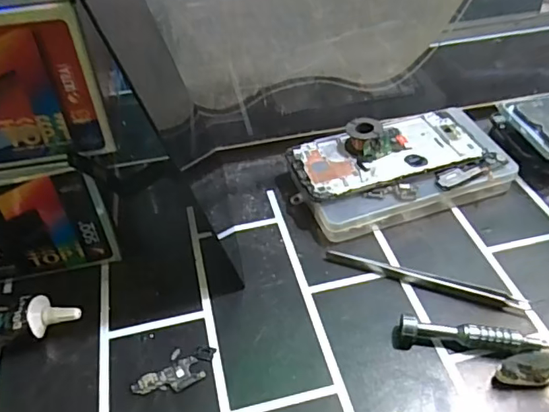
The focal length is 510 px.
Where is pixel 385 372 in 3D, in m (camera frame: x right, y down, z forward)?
(0.069, 0.104, 0.319)

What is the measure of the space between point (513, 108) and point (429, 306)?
22.0 centimetres

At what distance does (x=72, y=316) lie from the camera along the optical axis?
340 mm

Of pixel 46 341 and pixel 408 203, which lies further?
pixel 408 203

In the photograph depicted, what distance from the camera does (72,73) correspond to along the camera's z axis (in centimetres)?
29.6

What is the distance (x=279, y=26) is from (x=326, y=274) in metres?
0.20

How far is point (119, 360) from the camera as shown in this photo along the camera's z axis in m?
0.33

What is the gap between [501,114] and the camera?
464mm

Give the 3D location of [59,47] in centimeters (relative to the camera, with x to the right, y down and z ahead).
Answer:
(-11.9, -8.8, 28.5)

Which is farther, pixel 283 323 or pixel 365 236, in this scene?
pixel 365 236

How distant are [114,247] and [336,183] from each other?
0.18 metres

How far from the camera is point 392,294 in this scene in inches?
14.25

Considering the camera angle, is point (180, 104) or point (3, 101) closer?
point (3, 101)

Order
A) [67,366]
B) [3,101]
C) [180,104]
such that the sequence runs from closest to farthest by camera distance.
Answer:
[3,101] → [67,366] → [180,104]

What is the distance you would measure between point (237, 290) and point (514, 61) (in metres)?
0.35

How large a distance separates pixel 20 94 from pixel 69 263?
0.14 m

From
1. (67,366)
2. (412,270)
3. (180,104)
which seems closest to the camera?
(67,366)

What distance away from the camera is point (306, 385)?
317 mm

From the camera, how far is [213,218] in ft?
1.40

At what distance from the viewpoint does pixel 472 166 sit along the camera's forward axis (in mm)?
417

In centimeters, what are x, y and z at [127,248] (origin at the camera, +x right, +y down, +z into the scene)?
(-11.3, 3.3, 39.7)

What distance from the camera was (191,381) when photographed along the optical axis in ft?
1.05

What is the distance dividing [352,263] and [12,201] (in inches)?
9.38
